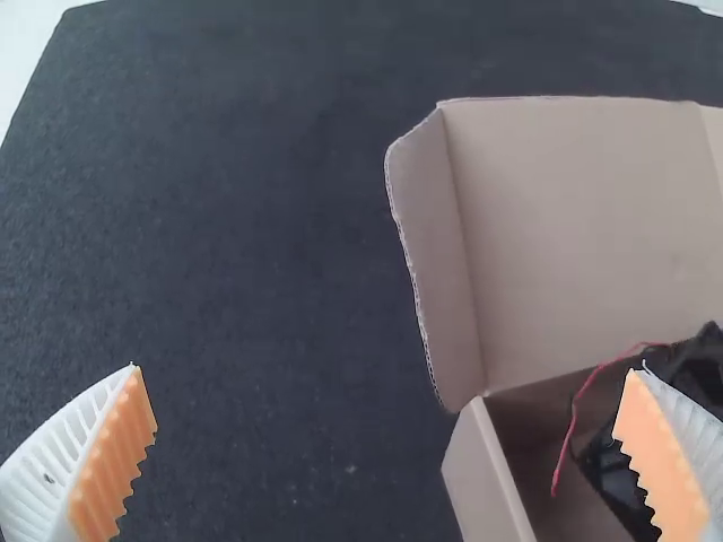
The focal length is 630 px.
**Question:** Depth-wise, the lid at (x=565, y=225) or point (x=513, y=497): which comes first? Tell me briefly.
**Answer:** Closer: point (x=513, y=497)

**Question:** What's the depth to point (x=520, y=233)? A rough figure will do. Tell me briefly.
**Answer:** 0.27 m from the camera.

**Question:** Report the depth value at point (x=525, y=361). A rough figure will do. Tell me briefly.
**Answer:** Approximately 0.26 m.

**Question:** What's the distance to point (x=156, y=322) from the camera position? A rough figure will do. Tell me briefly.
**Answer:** Estimated at 0.37 m.

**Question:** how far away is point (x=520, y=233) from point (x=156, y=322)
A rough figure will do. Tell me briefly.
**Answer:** About 0.23 m.

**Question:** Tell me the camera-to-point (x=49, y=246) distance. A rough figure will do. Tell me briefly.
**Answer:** 0.40 m from the camera.

